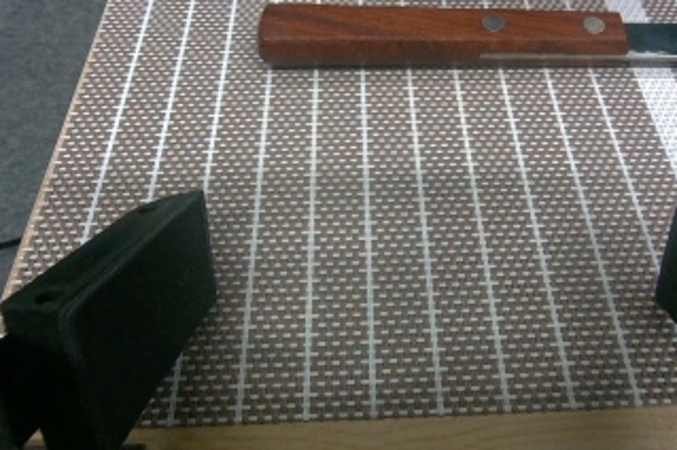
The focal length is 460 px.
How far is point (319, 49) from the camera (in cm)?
12.1
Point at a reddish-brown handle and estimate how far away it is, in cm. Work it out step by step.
Location: (313, 35)
Edges: (259, 36), (625, 36)
Apparent size = 625 - 259 = 366 px
True size ~ 9.6 cm
Depth = focal length * true size / apparent size = 460 * 9.6 / 366 = 12.1 cm
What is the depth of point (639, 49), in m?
0.123
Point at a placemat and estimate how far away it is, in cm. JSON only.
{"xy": [440, 200], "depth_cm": 10.8}
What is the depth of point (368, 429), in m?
0.085
